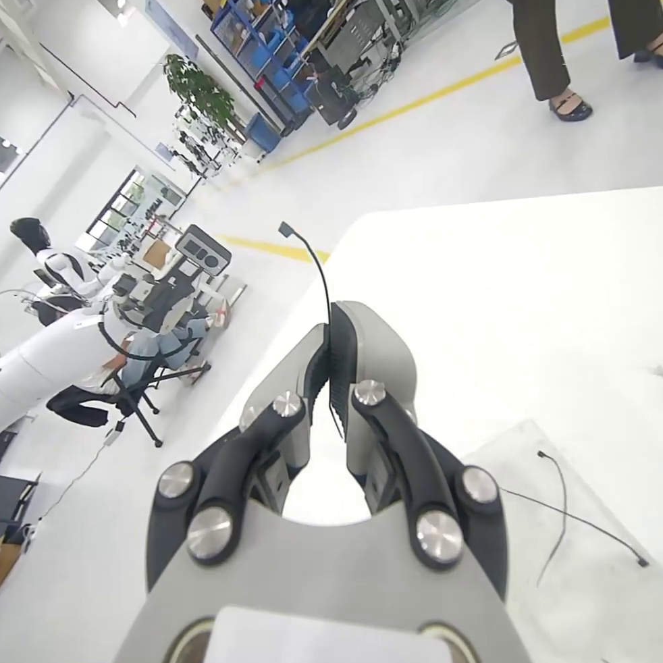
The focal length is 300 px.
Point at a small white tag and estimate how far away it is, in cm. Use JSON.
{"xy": [261, 654], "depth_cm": 4.2}
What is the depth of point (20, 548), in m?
3.12
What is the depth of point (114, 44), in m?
4.70
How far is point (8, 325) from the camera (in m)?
4.50
